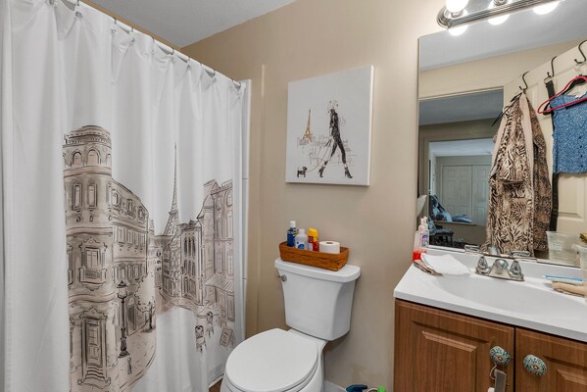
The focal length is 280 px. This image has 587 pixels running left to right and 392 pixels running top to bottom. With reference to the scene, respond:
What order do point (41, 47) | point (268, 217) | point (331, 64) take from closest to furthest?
point (41, 47) → point (331, 64) → point (268, 217)

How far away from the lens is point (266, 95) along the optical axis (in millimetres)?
1874

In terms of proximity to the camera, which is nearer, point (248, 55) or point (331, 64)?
point (331, 64)

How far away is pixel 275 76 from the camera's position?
5.97 ft

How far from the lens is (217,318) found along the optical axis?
1768mm

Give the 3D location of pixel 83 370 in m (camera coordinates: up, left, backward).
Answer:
(-0.72, 0.86, -1.17)

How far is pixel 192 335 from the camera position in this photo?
1620mm

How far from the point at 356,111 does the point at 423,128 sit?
0.36m

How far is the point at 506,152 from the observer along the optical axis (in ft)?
3.92

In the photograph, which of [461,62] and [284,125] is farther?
[284,125]

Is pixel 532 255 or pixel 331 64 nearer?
pixel 532 255

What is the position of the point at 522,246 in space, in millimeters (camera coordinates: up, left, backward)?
(-213, -975, -1156)

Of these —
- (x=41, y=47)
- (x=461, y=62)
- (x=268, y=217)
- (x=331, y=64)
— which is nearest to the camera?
(x=41, y=47)

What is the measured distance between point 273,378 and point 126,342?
0.72 metres

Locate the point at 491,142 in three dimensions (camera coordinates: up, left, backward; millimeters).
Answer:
(240, -889, -1219)

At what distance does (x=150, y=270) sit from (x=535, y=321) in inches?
58.9

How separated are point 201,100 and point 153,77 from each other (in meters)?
0.28

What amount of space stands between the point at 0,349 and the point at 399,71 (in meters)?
1.99

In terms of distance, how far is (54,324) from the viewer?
104 centimetres

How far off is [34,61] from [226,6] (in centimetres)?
118

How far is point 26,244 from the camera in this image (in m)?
1.01

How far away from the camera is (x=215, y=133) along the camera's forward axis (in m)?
1.71

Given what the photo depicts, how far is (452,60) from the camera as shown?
1.29 m
